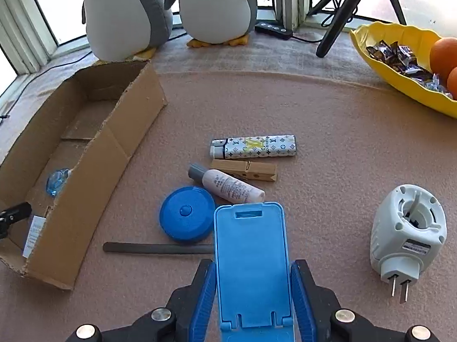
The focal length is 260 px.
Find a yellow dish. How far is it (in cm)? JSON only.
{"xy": [389, 32], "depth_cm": 29.4}
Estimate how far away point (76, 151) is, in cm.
27.0
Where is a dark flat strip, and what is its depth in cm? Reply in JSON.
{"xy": [157, 247], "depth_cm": 20.1}
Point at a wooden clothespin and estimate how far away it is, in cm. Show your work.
Pixel: (245, 170)
Opposite edges: (210, 168), (277, 172)
Apparent span = sqrt((277 - 210)^2 + (172 - 168)^2) = 67 px
Physical span: about 5.8 cm
Depth = focal length * physical span / apparent span = 260 * 5.8 / 67 = 22.5 cm
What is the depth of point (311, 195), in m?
0.216
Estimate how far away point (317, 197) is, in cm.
21.5
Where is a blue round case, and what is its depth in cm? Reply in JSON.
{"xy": [187, 219], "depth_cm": 20.1}
